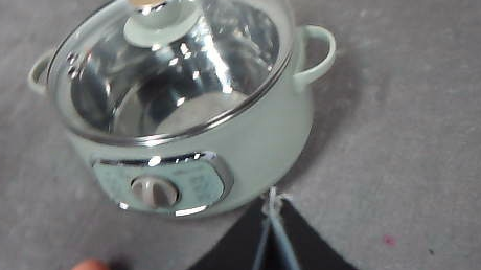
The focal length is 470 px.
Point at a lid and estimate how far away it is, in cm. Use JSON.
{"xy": [127, 59], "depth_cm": 52.5}
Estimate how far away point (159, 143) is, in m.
0.370
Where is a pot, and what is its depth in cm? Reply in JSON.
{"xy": [178, 88], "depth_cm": 56.5}
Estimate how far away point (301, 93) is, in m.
0.437
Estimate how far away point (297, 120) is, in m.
0.444
